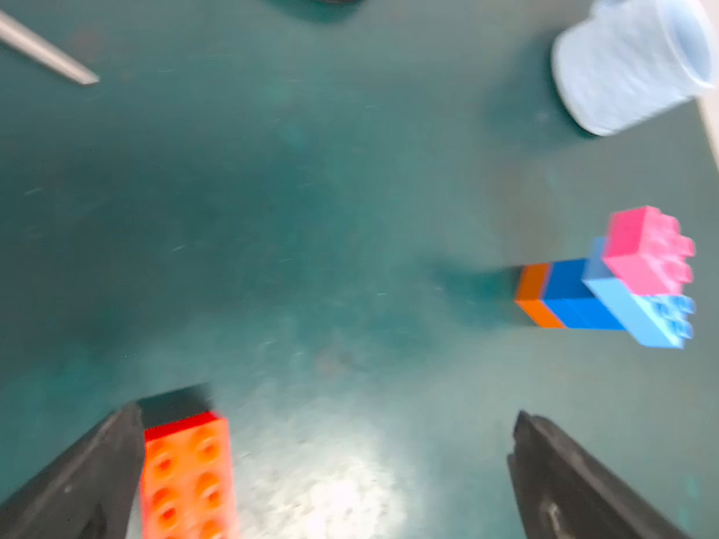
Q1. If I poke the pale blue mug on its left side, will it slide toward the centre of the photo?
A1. no

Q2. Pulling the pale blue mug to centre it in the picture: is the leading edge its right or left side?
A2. left

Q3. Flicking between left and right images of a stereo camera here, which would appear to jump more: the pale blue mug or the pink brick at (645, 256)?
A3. the pink brick

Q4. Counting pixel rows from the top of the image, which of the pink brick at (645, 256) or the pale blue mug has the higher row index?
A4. the pink brick

